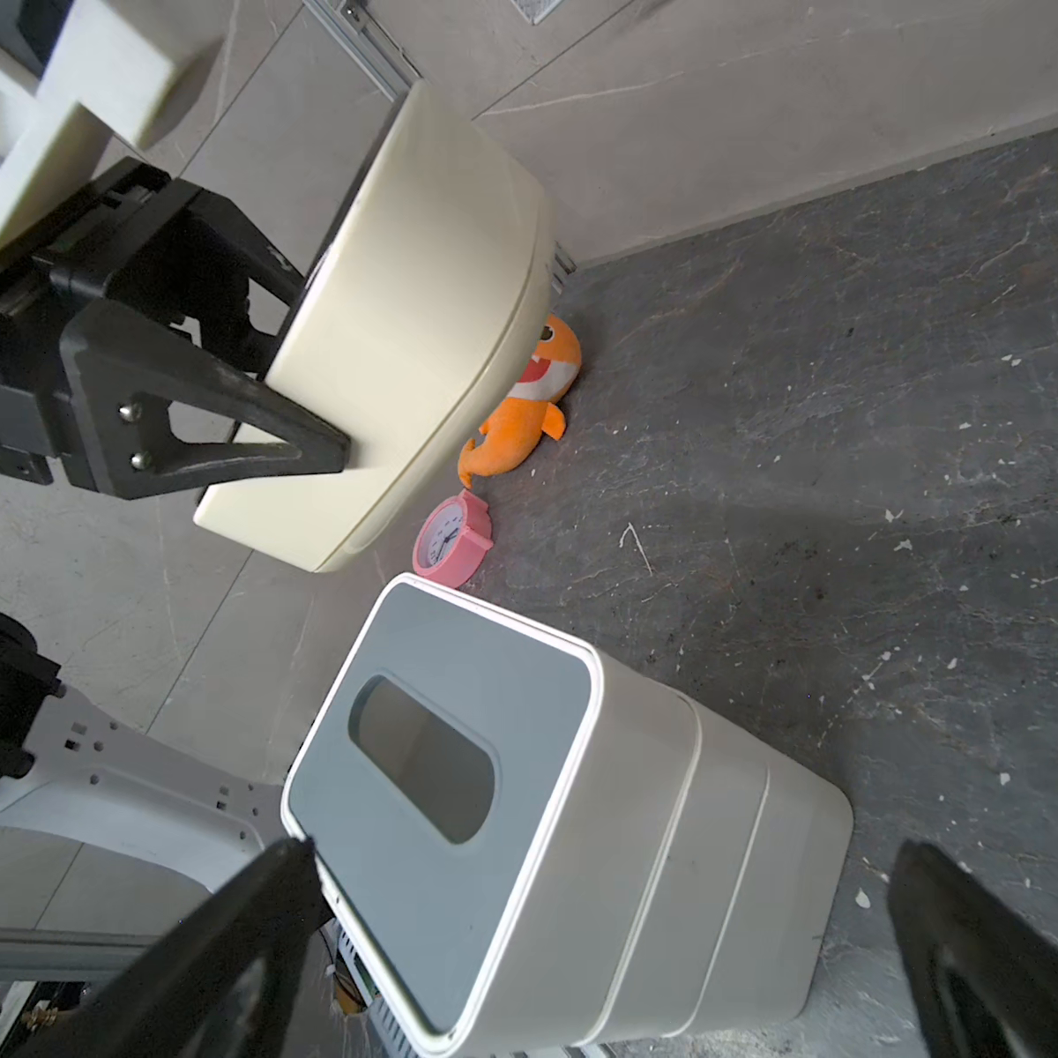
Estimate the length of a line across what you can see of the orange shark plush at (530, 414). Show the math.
Actual size ≈ 18.8 cm
Endpoints: (491, 475), (578, 341)
Apparent size = √((578 − 491)² + (475 − 341)²) = 160 px
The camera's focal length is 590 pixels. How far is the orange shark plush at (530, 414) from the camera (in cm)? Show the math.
Distance from the camera = focal length × actual size / apparent size = 590 × 18.8 / 160 = 69.3 cm
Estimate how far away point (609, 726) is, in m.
0.19
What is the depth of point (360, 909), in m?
0.22
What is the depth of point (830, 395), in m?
0.49
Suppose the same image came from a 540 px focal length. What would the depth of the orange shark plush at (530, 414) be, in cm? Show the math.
Distance from the camera = focal length × actual size / apparent size = 540 × 18.8 / 160 = 63.5 cm
